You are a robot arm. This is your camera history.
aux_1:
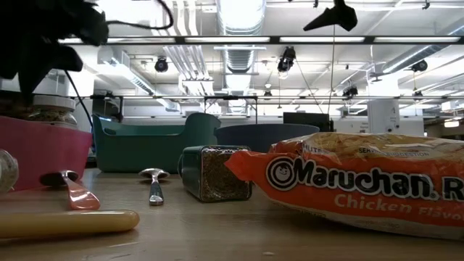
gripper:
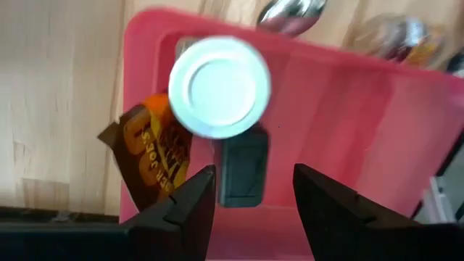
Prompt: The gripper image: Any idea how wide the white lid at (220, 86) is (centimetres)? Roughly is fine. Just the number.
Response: 4

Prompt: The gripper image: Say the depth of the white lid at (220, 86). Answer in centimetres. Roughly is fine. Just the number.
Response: 10

